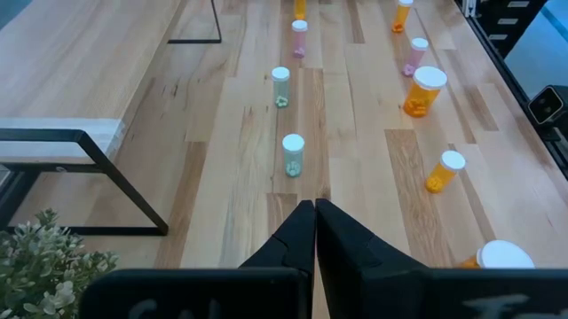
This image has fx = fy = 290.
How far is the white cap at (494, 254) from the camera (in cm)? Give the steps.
Actual size ~ 4.4 cm
Opposite edges: (477, 254), (526, 254)
Size in pixels = 526 - 477 = 49 px
Distance from the camera = focal length * actual size / size in pixels = 290 * 4.4 / 49 = 26.0 cm
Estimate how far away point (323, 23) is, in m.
0.614
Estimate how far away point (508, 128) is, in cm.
44.1
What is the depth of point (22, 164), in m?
0.232
